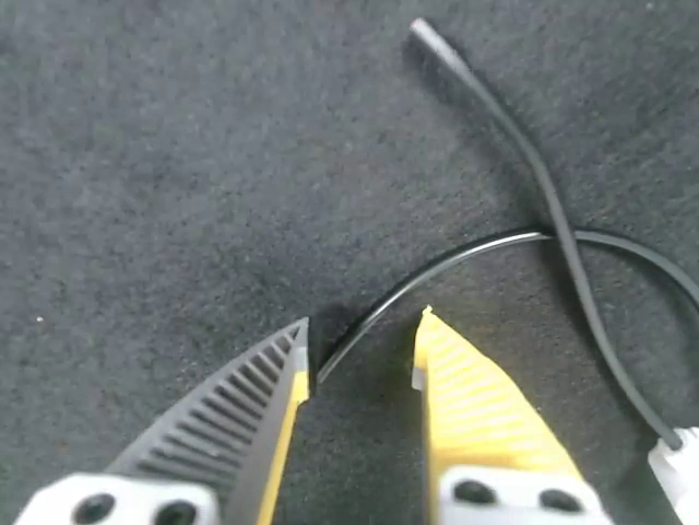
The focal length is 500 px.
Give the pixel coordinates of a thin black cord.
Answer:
[429, 269]

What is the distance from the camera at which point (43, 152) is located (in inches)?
4.76

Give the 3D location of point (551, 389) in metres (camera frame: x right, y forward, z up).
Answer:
(0.064, 0.150, -0.040)

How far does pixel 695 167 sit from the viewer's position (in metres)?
0.127

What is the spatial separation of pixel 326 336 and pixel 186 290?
0.041 meters

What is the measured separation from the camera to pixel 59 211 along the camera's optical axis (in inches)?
4.98

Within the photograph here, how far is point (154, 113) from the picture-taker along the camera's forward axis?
0.119m

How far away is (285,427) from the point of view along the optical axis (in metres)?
0.104

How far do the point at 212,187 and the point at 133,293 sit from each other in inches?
1.49

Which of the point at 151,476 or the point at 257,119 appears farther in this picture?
the point at 257,119

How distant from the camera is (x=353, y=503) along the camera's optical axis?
165 millimetres

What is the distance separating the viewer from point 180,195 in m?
0.126

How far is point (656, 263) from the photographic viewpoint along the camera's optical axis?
5.23 inches

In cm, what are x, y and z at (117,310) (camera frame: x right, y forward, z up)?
(-6.1, 13.7, -1.5)

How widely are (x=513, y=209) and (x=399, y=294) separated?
3.8 centimetres

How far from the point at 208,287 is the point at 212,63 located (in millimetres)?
57

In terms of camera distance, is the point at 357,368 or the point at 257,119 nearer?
the point at 257,119

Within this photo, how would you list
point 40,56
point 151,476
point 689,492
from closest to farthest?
point 151,476 < point 40,56 < point 689,492
